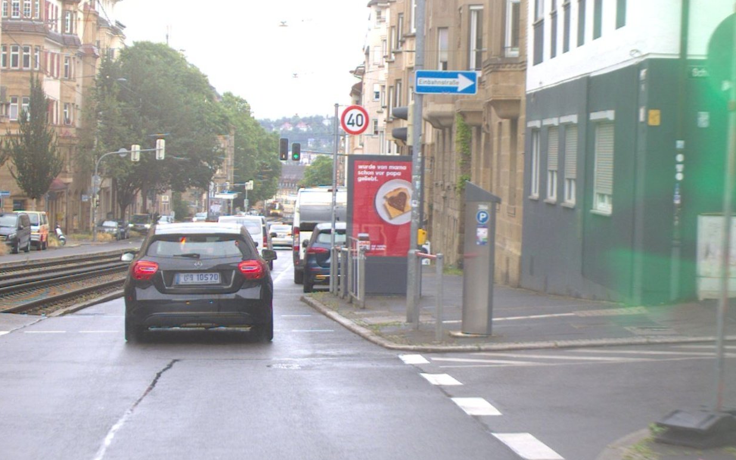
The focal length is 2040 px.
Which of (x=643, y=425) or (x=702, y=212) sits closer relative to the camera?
(x=643, y=425)

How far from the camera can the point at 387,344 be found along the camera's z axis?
23.2m

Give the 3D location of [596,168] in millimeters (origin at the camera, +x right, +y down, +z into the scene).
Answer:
(3764, -1012, 33814)

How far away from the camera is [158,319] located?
23.4m

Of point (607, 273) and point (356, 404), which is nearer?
point (356, 404)

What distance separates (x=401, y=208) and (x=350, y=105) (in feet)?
11.4

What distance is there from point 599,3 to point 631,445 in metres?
22.0

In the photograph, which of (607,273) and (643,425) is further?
(607,273)

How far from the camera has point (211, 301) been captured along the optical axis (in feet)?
76.7

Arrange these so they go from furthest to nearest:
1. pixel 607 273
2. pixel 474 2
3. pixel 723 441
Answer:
pixel 474 2
pixel 607 273
pixel 723 441

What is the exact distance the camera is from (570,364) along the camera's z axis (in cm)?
2014

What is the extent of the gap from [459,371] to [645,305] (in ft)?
25.6

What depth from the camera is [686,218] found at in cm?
2678

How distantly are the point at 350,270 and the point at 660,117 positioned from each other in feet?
44.6

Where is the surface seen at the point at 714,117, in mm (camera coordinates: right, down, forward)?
(4515, -1458, 26756)

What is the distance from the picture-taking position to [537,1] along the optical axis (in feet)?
146

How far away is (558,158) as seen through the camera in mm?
41244

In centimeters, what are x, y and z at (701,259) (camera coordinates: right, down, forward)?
(435, 38, 2677)

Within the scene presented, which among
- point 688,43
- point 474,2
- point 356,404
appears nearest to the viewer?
point 356,404

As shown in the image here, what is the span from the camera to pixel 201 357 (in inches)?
824

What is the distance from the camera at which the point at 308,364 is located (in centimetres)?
2053

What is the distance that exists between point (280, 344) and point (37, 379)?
5382mm

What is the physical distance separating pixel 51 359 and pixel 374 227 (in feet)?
54.9
